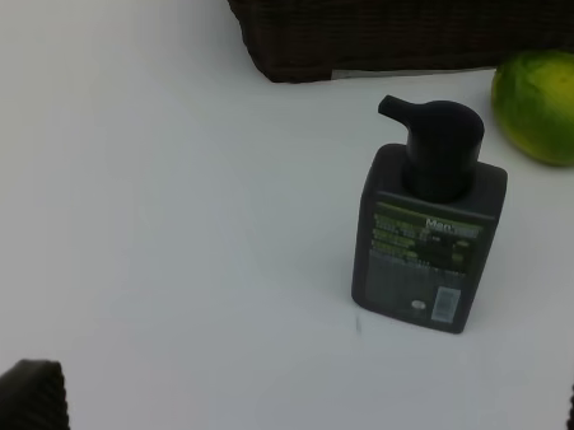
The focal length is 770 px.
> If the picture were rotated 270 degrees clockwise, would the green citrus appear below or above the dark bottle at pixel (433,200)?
Above.
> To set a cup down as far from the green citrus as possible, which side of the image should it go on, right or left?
Left.
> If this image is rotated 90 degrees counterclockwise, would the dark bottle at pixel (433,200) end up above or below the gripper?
Above.
